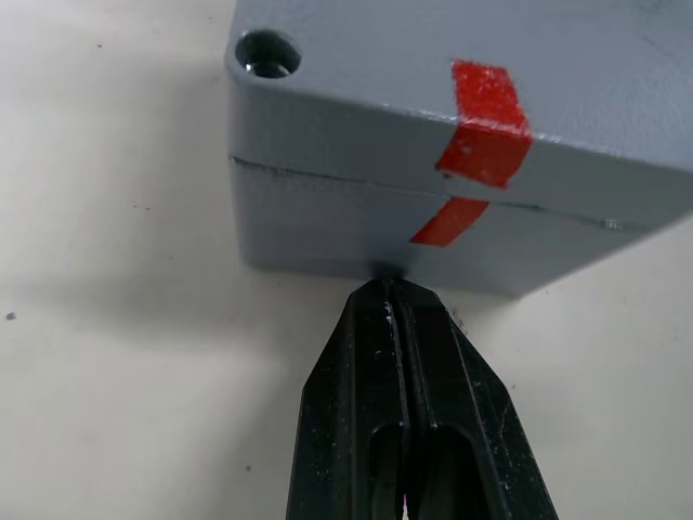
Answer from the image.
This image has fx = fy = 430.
pixel 509,315 depth estimate (inches) ... 4
3D dist pixel 184,17 to pixel 31,264 (inches) ... 3
pixel 184,17 z-depth (inches) ... 5
pixel 99,417 distance from viewpoint (inches) ... 3
pixel 31,264 z distance from camera (inches) ... 4
